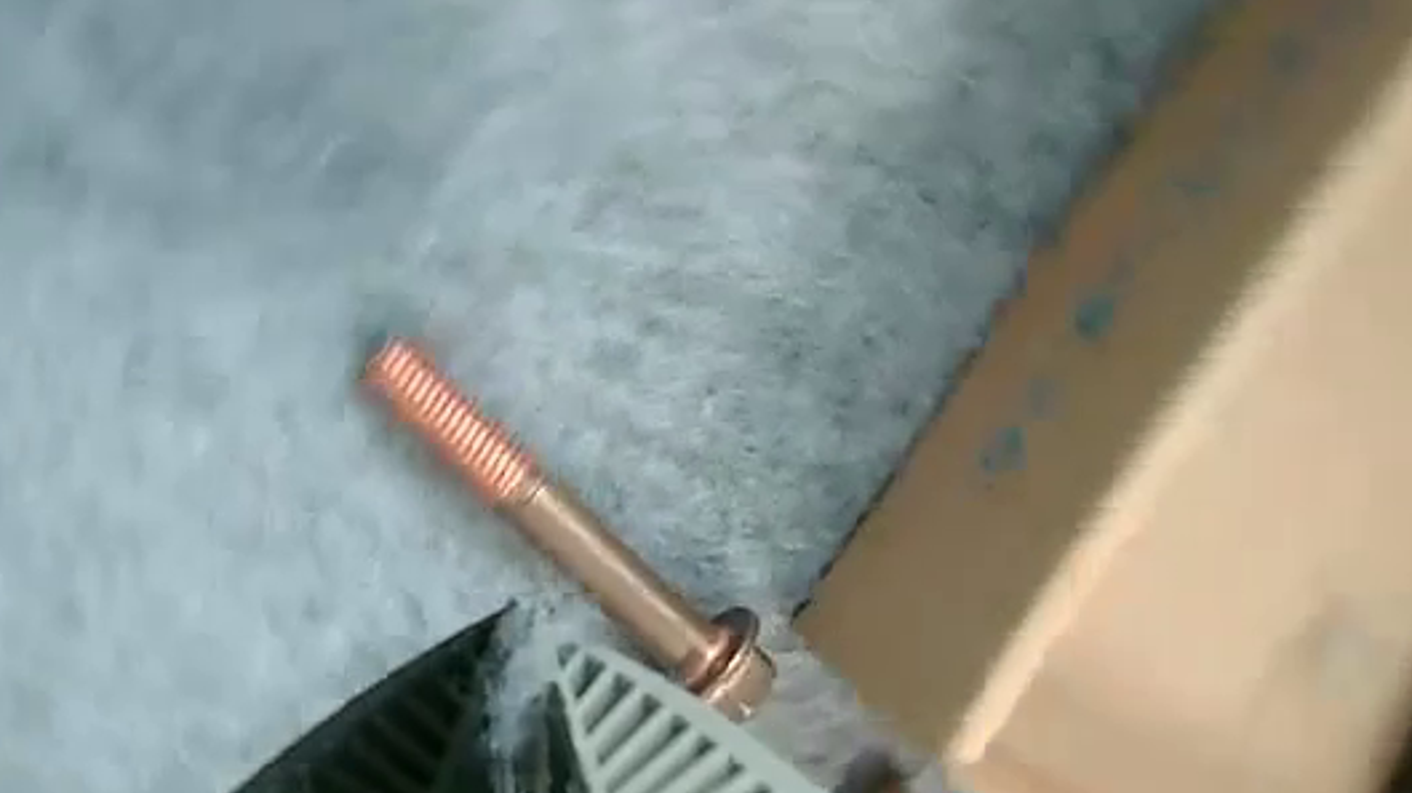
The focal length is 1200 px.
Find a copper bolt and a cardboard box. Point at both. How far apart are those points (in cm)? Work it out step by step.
Copper bolt: pixel (548, 521), depth: about 17.2 cm
Cardboard box: pixel (1189, 441), depth: about 13.7 cm
Difference across the image: about 7.5 cm
Depth difference = 17.2 - 13.7 = 3.5 cm
Total distance = sqrt(difference across the image^2 + depth difference^2) = sqrt(7.5^2 + 3.5^2) = 8.3 cm
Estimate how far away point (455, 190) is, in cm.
17.2
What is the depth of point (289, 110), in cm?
16.7
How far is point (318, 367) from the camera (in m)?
0.173
